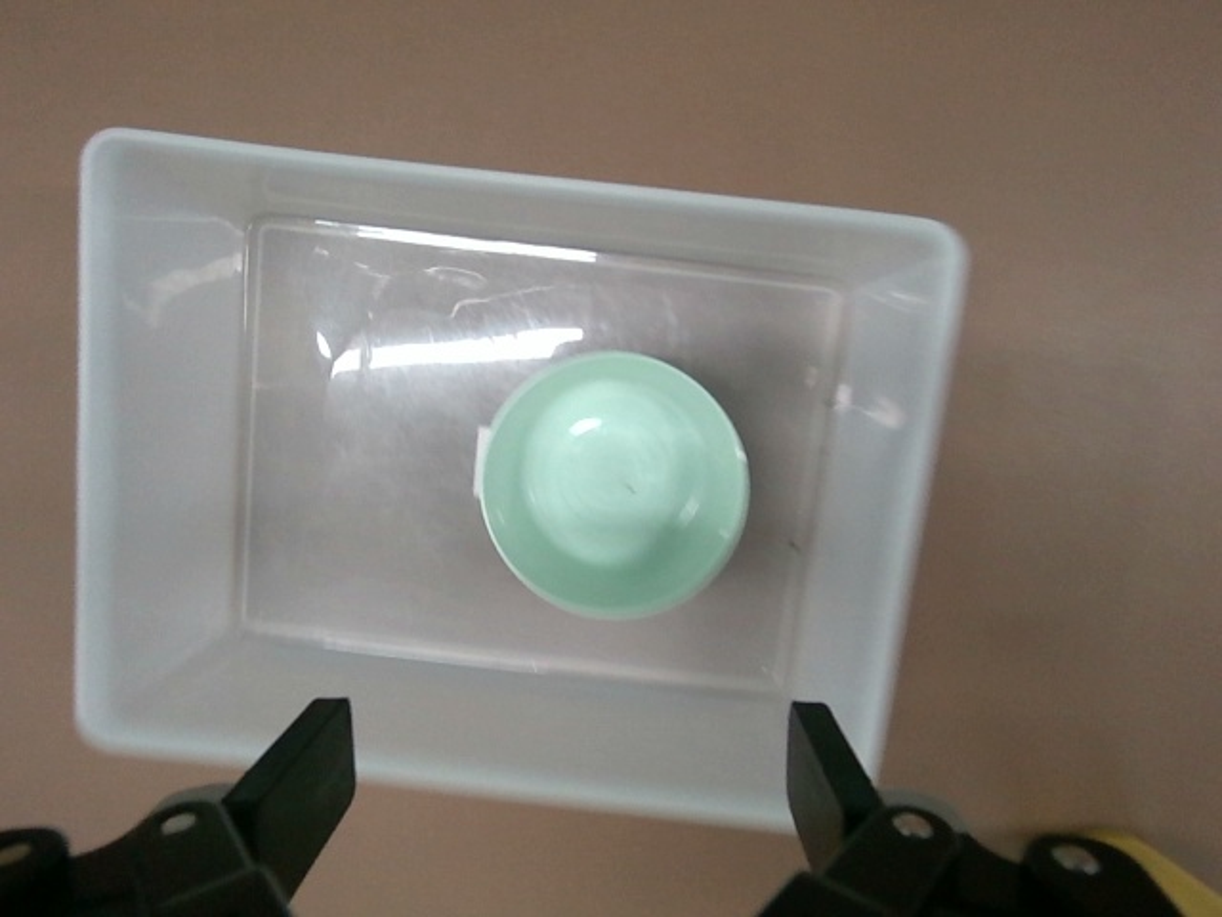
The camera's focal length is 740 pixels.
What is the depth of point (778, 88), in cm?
34.7
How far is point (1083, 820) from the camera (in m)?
0.398
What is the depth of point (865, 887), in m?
0.089
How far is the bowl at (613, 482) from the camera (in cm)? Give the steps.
Physical size ≈ 12.8 cm
Opposite edges: (613, 352), (613, 618)
Size in pixels = 618 − 352 = 266 px
Depth = focal length × physical size / size in pixels = 740 × 12.8 / 266 = 35.6 cm
